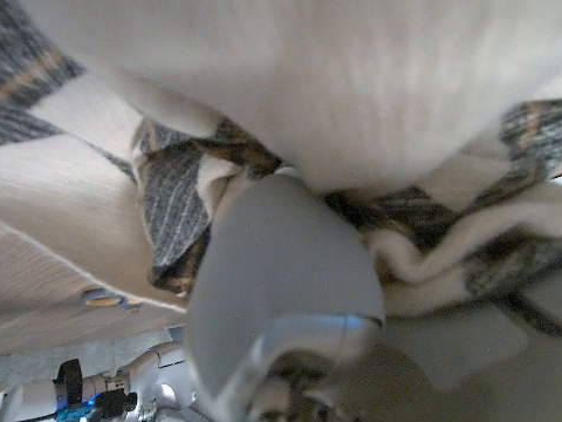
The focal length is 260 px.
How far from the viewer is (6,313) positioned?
0.399 metres

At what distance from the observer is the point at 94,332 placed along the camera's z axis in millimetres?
670

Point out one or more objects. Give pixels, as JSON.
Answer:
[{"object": "cloth", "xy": [345, 106]}]

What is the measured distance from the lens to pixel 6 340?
53.1 cm

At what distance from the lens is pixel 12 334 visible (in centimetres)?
50.1

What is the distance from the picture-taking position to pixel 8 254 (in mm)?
264
